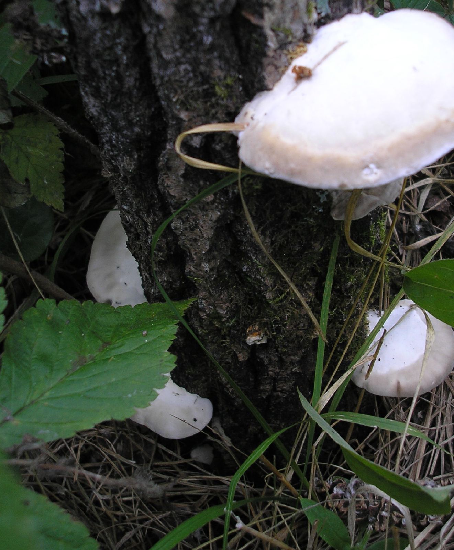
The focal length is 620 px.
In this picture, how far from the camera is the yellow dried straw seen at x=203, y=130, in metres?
0.272
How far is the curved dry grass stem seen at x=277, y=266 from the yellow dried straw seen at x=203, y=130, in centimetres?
7.9
